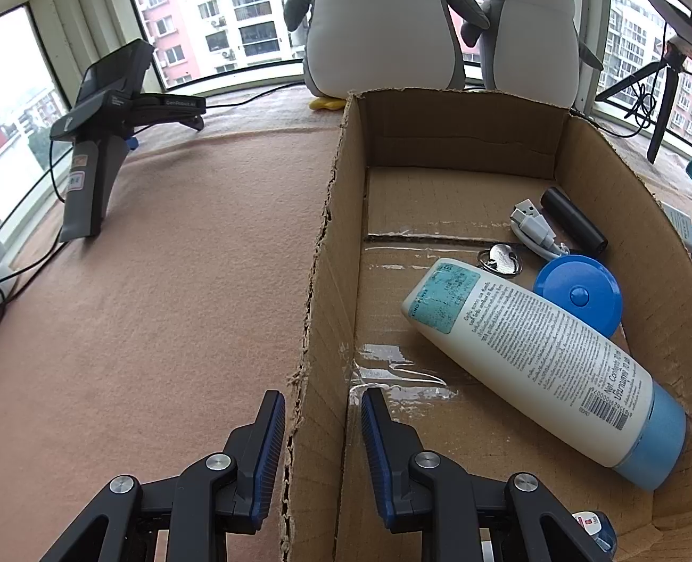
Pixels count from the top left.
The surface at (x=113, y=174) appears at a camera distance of 24.7 cm.
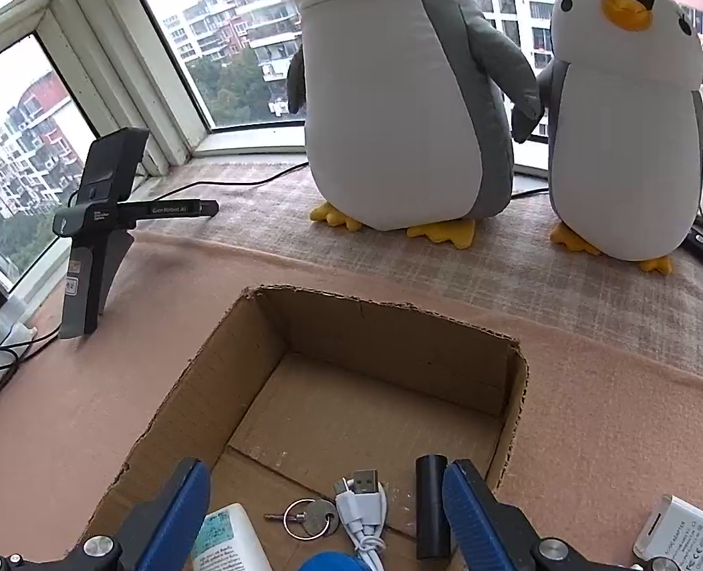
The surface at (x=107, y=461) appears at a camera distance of 28.7 cm.
